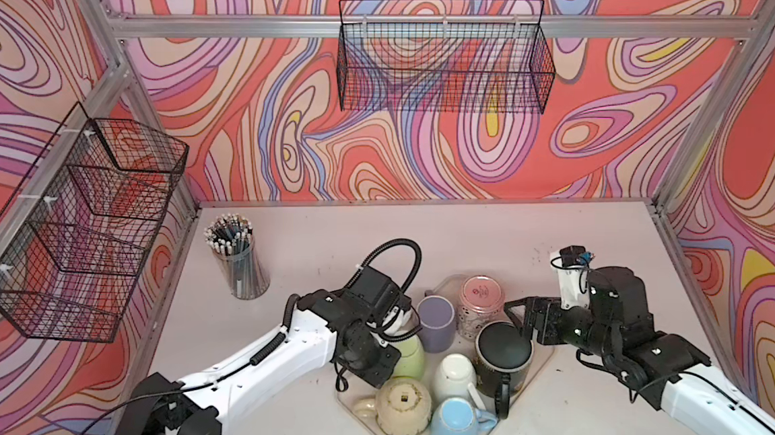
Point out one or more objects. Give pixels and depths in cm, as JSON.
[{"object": "black mug", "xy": [501, 364], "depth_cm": 82.6}, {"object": "cream round mug", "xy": [405, 407], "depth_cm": 81.1}, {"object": "pink patterned mug", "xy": [480, 297], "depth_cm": 91.9}, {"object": "white mug", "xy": [454, 376], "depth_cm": 82.2}, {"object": "metal pen holder cup", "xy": [246, 275], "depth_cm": 100.8}]
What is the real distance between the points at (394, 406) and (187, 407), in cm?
41.3
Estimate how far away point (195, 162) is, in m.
1.168
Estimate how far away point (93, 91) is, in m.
0.881
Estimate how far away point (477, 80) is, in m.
1.034
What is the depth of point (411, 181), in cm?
122.7
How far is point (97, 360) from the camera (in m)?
0.895
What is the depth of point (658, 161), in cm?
119.2
